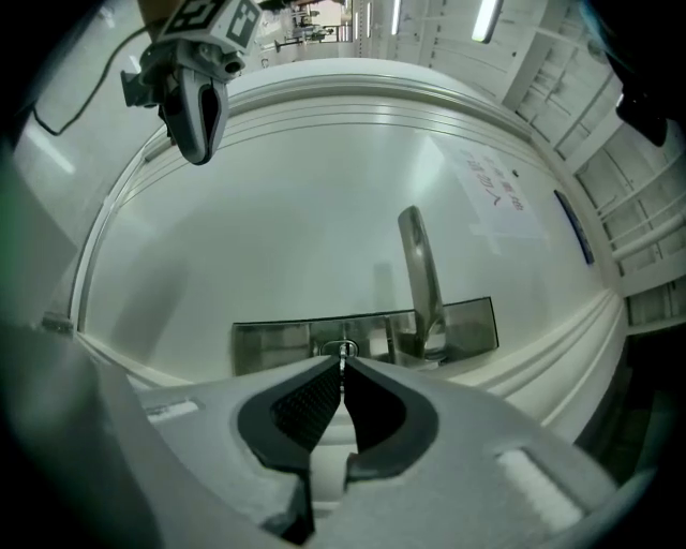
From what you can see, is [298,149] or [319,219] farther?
[298,149]

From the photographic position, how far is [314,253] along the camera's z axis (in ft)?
0.651

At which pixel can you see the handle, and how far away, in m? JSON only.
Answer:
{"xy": [419, 272], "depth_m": 0.124}

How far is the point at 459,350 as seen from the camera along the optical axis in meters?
0.153

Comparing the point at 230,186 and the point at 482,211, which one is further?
the point at 230,186

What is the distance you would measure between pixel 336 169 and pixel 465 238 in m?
0.235

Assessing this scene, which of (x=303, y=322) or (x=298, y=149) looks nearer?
(x=303, y=322)

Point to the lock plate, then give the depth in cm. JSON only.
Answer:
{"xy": [268, 341], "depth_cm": 15.9}

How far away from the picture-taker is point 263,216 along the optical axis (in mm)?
220

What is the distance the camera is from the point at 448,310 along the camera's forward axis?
170 mm

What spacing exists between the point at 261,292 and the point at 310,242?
86mm

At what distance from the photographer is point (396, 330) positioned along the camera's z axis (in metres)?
0.162

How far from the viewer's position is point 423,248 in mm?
125

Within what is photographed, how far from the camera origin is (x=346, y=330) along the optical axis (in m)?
0.163

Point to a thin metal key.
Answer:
(344,357)

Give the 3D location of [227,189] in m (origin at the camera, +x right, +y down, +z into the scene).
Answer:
(-0.219, -0.160, 0.247)

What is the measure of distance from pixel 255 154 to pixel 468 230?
0.435m

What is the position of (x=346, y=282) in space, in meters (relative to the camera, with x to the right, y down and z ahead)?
(0.003, 0.010, 0.186)

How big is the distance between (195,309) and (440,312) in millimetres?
284

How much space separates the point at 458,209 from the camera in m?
0.223
